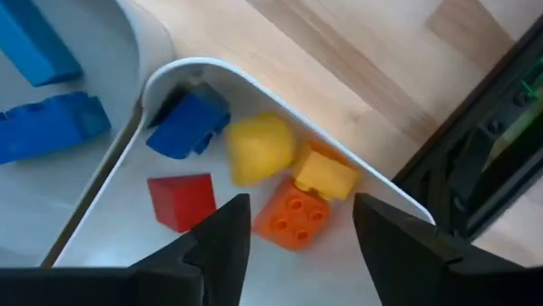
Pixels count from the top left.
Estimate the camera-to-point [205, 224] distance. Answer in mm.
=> Around 80 millimeters
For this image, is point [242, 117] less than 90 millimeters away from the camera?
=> No
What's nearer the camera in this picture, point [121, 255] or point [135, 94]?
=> Point [135, 94]
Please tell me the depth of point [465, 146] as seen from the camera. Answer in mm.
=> Around 179 millimeters
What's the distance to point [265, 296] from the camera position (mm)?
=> Around 214 millimeters
